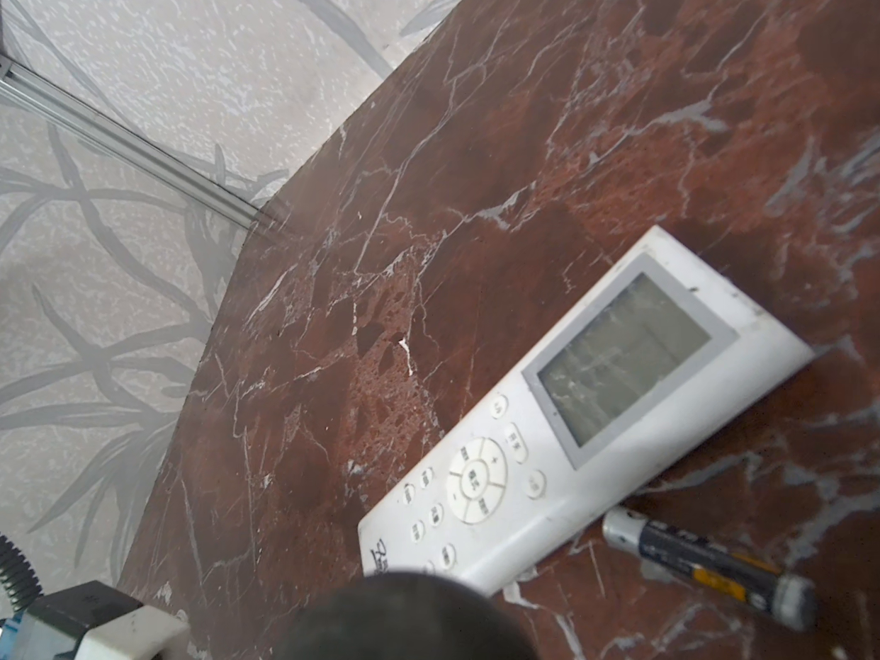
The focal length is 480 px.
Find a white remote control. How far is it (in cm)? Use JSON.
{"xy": [664, 353], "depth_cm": 12.4}
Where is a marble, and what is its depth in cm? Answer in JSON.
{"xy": [810, 97], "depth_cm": 13.4}
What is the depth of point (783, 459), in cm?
11.0
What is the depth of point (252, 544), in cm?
32.2
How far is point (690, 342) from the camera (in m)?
0.119
